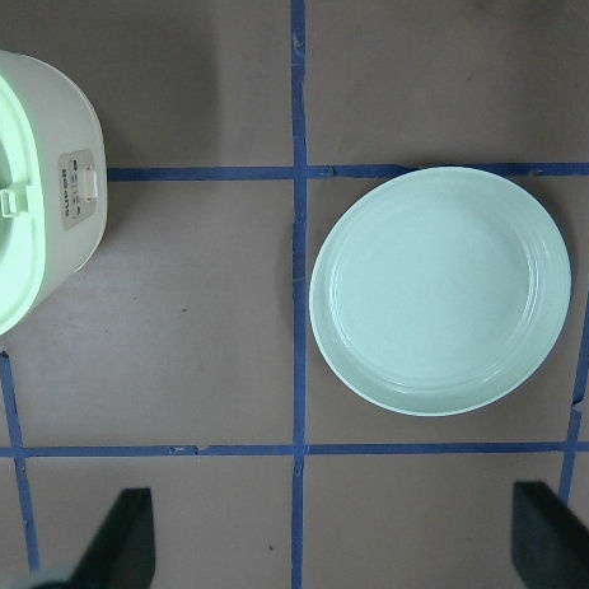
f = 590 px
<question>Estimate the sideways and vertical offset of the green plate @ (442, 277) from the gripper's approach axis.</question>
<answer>right by 110mm and up by 34mm</answer>
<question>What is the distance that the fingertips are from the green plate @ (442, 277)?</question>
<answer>328mm</answer>
